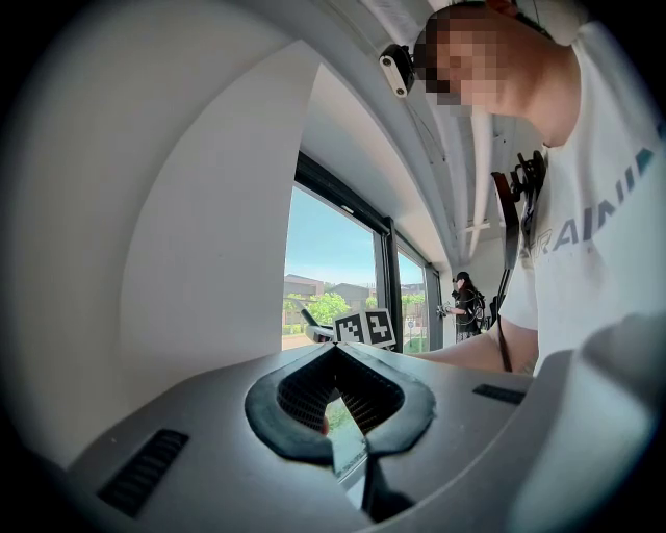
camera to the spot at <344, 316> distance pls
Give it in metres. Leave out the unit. 0.258
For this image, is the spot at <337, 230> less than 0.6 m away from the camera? nope
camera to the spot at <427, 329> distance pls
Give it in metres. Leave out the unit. 2.080
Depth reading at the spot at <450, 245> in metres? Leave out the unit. 2.146
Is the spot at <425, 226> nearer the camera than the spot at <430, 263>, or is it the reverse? spot at <425, 226>
